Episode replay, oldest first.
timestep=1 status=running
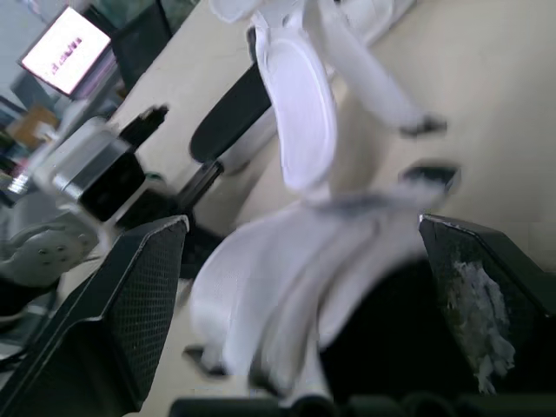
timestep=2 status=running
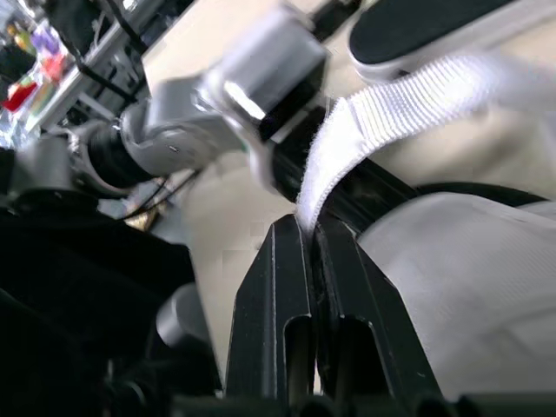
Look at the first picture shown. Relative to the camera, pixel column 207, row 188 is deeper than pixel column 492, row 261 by 17.0 cm.
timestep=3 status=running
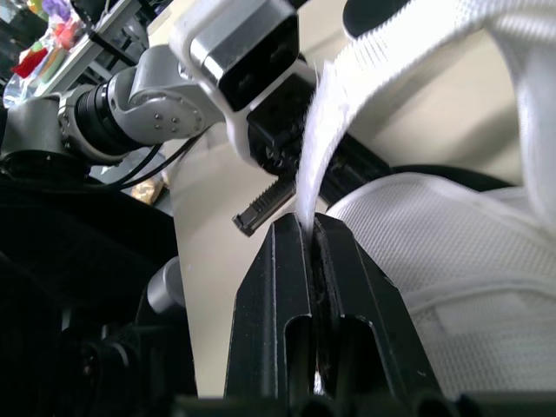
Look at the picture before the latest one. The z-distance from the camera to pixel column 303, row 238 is 7.8 cm.
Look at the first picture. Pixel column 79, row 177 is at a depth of 17.4 cm.
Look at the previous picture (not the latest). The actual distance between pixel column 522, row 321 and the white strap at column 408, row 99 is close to 7.8 cm.
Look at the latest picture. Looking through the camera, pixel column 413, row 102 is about 20.9 cm away.
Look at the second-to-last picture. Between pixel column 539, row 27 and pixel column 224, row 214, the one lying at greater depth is pixel column 224, row 214.
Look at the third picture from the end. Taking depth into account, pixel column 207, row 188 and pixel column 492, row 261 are 19.5 cm apart.
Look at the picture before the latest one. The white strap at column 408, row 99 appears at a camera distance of 7.8 cm.
